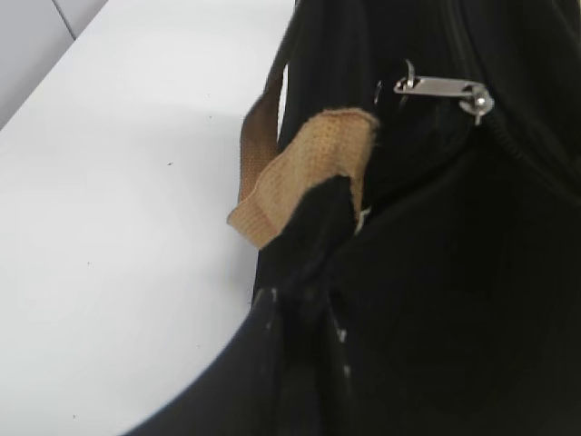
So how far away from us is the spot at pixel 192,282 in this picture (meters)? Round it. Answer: I'd say 0.29 m.
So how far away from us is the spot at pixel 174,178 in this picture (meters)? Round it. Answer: I'd say 0.34 m.
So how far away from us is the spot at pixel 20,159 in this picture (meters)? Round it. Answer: I'd say 0.37 m.
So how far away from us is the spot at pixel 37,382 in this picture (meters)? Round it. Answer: I'd say 0.25 m.
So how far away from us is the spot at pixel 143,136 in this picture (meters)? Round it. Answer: I'd say 0.37 m.
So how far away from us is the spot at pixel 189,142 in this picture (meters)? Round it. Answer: I'd say 0.36 m.
